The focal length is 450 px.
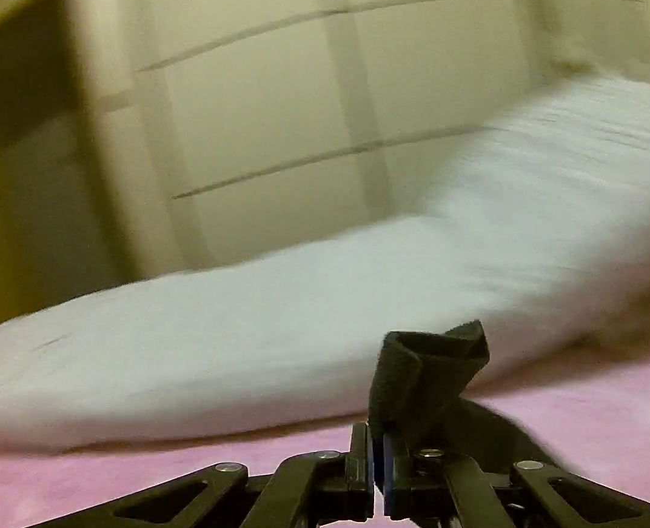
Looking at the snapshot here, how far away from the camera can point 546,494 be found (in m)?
0.066

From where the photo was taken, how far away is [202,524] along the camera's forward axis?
0.064 metres

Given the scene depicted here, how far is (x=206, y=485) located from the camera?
7.8cm

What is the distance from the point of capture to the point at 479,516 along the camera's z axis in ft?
0.204

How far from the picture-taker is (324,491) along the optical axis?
85mm

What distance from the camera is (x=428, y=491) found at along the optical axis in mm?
82

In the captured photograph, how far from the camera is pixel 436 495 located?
0.082m
